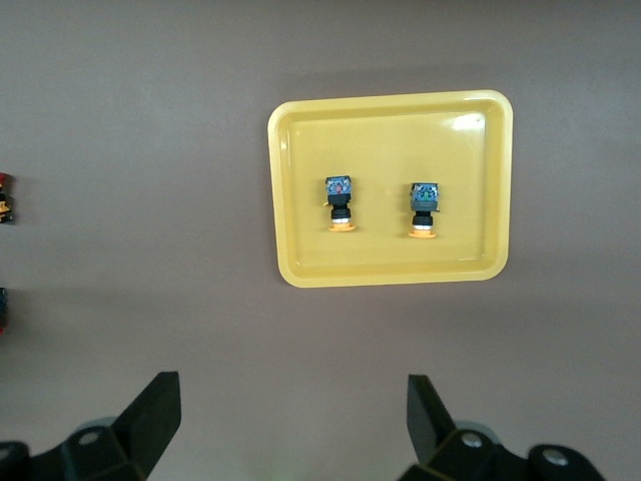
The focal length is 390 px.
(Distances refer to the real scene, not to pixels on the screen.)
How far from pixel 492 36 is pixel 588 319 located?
1.458 ft

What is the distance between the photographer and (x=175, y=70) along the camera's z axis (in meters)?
0.548

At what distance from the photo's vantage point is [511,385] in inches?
24.43

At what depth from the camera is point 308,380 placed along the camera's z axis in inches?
24.90

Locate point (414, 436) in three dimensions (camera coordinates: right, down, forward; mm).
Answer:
(33, 70, 138)

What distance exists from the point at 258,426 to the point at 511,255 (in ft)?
1.621

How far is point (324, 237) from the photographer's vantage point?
0.590 m

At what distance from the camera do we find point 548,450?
3.91 inches

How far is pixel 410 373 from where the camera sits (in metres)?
0.624

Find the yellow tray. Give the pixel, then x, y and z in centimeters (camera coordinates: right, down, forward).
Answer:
[391,100], at (9.3, -19.3, 52.8)

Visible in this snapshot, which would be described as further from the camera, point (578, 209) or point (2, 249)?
point (2, 249)

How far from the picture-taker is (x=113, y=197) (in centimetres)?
58.6

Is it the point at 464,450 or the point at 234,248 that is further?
the point at 234,248

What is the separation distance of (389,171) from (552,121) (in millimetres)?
238

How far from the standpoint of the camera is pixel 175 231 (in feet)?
1.947

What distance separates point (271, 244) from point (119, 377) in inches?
13.75

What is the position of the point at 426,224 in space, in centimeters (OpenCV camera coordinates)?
(14.7, -2.4, 55.3)
